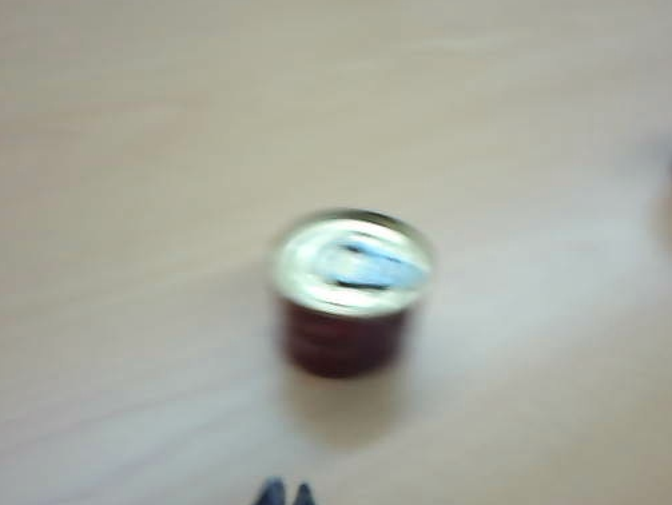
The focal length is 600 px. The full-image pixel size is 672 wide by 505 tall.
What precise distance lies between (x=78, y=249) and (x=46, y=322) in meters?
0.043

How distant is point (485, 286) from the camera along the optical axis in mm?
260

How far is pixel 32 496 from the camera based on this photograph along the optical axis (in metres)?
0.191

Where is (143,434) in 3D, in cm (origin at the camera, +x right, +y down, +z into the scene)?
(-6.5, 6.2, 20.7)

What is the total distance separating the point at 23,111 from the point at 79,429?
0.227m

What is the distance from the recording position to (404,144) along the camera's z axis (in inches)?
13.41

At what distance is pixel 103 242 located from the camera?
278mm

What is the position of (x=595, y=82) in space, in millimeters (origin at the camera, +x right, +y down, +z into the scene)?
(170, -112, 398)

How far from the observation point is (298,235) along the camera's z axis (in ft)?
0.721

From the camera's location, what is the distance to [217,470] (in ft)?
0.647

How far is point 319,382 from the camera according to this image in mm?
223

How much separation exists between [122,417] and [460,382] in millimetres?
121

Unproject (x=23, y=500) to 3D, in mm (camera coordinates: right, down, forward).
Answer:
(-97, 77, 190)

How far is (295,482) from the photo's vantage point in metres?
0.194

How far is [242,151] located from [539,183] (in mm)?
159

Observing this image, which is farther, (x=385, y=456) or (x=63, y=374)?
(x=63, y=374)

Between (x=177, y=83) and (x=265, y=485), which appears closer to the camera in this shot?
(x=265, y=485)

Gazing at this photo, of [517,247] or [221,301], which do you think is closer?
[221,301]

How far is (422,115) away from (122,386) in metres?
0.233

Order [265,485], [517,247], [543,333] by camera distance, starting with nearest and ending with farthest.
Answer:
[265,485]
[543,333]
[517,247]

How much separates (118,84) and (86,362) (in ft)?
0.715

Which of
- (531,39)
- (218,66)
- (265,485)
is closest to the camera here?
(265,485)

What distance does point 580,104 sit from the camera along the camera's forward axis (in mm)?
377
